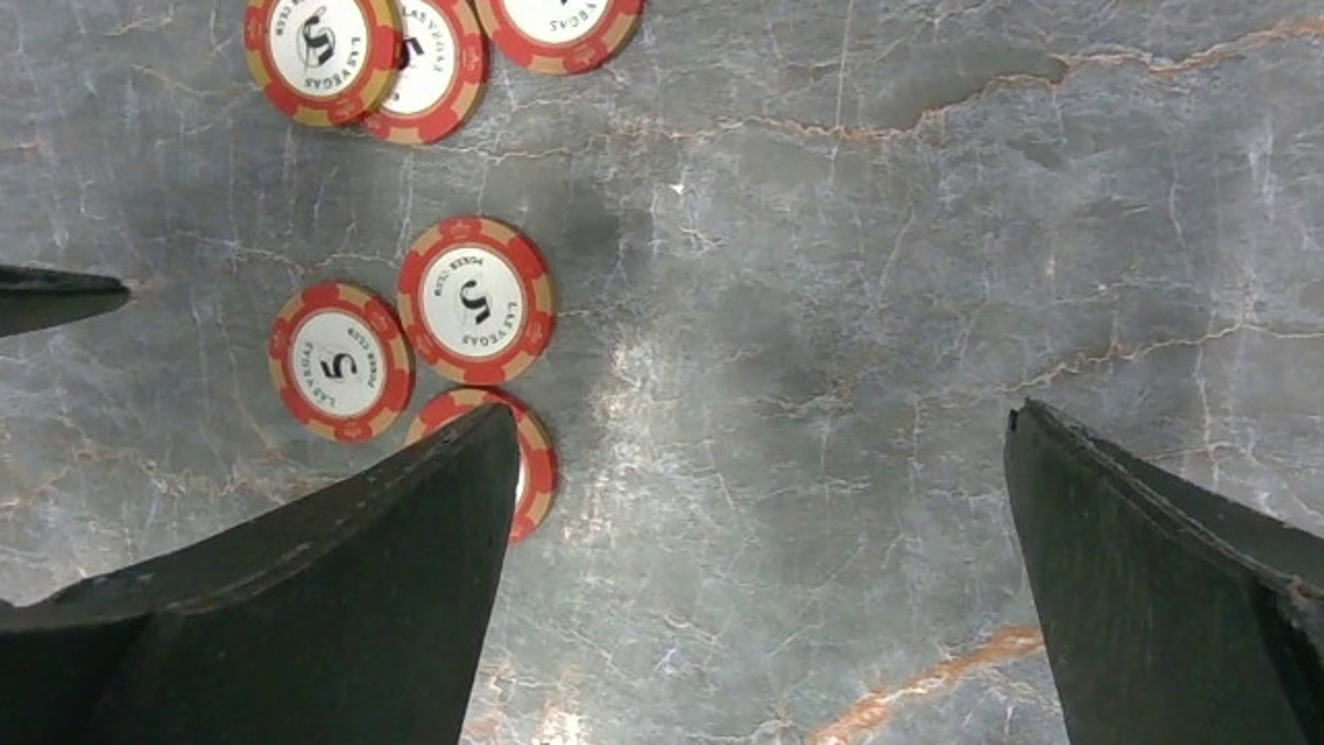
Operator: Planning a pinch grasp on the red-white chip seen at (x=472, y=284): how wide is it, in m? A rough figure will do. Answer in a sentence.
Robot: The red-white chip seen at (x=472, y=284) measures 0.04m across.
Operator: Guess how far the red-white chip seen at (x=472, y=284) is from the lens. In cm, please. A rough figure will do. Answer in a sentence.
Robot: From the viewpoint of this photo, the red-white chip seen at (x=472, y=284) is 21cm away.
